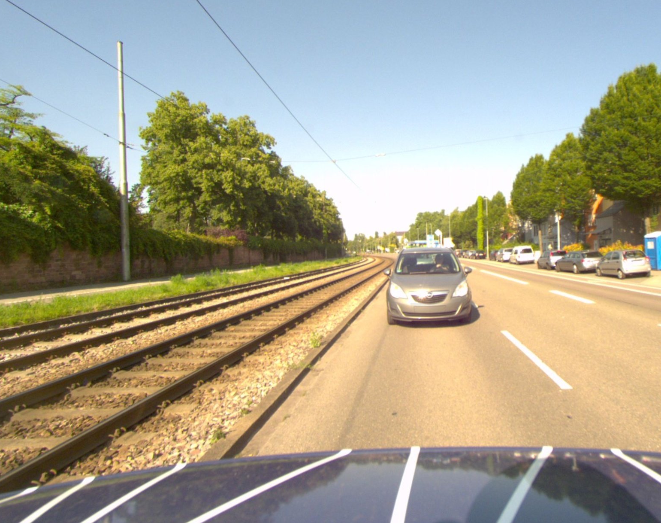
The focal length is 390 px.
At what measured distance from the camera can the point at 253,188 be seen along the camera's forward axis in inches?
1576

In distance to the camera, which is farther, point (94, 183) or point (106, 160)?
point (106, 160)

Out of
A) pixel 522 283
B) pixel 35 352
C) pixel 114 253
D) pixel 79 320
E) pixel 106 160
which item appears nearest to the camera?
pixel 35 352

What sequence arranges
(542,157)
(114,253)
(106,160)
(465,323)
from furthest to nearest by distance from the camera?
(542,157) → (106,160) → (114,253) → (465,323)

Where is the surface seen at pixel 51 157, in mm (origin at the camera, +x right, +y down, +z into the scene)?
(-11415, -4447, 19633)

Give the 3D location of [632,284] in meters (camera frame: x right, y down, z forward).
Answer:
(14.24, 1.11, 15.84)

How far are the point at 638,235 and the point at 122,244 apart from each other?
1344 inches

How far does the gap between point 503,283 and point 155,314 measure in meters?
13.0

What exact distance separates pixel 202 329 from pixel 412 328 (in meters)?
4.94

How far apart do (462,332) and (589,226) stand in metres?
38.3

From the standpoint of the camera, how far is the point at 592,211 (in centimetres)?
3536

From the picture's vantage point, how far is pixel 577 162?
31.3 m

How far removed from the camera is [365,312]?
1090 centimetres

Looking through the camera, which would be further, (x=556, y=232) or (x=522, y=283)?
(x=556, y=232)

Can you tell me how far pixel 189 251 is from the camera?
28.0m

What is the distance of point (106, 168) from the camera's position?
37.0 meters

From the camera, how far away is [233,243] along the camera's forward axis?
34575mm

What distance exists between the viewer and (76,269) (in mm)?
19557

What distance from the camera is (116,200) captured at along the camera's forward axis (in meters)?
21.4

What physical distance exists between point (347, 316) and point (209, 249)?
2263 centimetres

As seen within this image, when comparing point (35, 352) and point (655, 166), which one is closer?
point (35, 352)

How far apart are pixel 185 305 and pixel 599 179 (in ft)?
81.2

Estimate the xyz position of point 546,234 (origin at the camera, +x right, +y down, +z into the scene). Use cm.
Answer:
(2919, -354, 4776)
